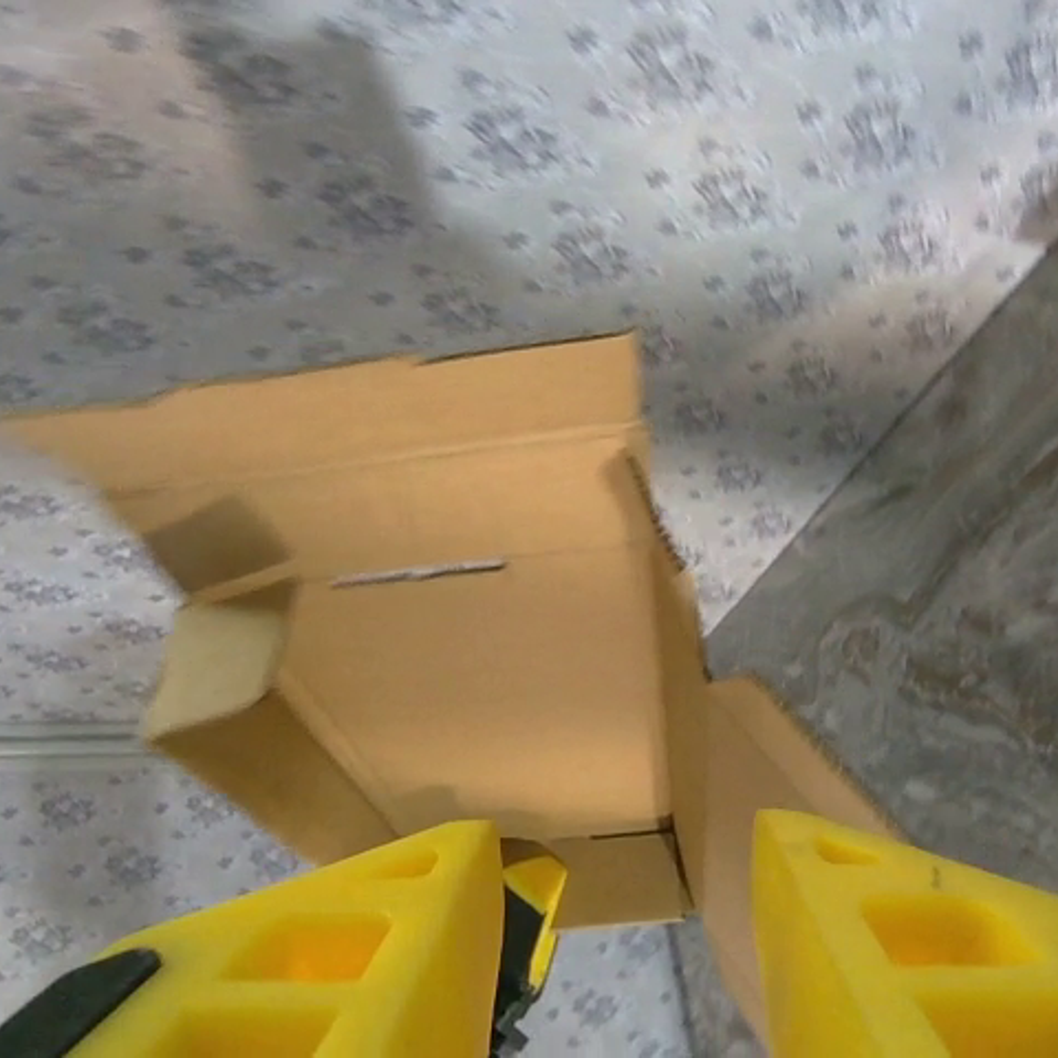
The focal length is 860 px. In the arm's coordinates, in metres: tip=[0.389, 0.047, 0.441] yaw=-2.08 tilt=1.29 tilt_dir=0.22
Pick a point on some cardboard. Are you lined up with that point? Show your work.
Cardboard: at (435, 627)
Spot straight below the gripper: right of the picture
Error right in the picture ≈ -0.206 m
Error up in the picture ≈ 0.076 m
Picture right, in the arm's axes = (cos(yaw), sin(yaw)) = (cos(-2.08), sin(-2.08)) = (-0.487, -0.873)
Picture up, in the arm's axes = (-sin(yaw), cos(yaw)) = (0.873, -0.487)
Move = error right · picture right + error up · picture up = -0.206 · (-0.487, -0.873) + 0.076 · (0.873, -0.487) = (0.167, 0.143) m
Target = tip + move = (0.389, 0.047) + (0.167, 0.143) = (0.556, 0.190) m
Length of the move = √(0.167² + 0.143²) = 0.220 m
Lined up (within 0.02 m)? 0.220 ≥ 0.02, so no
